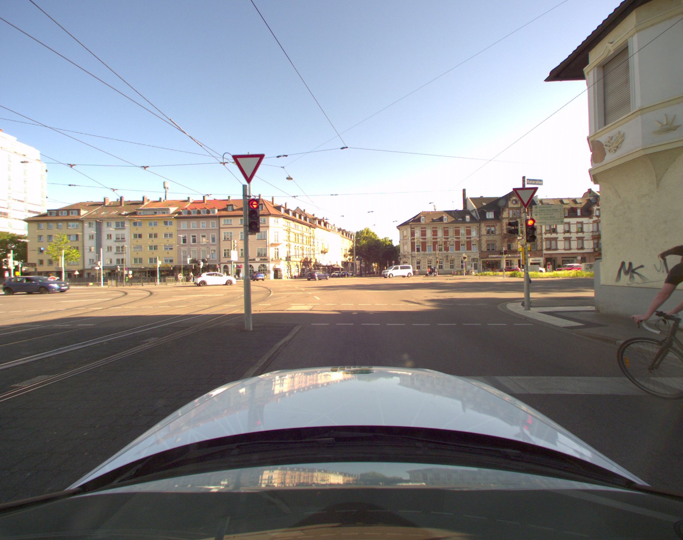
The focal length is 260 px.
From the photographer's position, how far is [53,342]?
18.5 ft

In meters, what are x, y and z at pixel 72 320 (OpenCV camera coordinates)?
(-8.40, 1.56, 8.35)

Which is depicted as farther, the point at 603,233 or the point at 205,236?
the point at 205,236

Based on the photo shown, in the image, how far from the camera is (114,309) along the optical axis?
420 inches

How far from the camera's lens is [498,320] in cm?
739

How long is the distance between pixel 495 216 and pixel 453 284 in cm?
4480

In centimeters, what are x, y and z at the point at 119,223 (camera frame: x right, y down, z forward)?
(-5023, -1044, 6001)

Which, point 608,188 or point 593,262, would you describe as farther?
point 593,262

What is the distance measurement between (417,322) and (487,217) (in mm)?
59102

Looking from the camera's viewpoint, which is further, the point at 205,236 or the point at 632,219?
the point at 205,236

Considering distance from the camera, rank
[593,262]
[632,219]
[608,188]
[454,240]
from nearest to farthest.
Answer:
[632,219]
[608,188]
[593,262]
[454,240]

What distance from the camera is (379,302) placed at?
11442 millimetres

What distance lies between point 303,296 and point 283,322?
6.82 meters

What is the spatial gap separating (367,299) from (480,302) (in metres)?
4.89

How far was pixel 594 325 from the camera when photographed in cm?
627

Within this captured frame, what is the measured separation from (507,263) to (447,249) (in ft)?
43.5

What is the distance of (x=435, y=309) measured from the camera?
941 centimetres

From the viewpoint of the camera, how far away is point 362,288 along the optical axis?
18837mm

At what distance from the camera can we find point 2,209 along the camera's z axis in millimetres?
75385

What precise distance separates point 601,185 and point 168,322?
1305 centimetres

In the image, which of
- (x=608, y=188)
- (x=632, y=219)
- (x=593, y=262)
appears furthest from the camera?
(x=593, y=262)

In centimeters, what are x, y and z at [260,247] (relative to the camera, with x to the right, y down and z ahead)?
(-1814, -489, 5859)

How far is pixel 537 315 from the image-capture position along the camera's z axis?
7.83 m
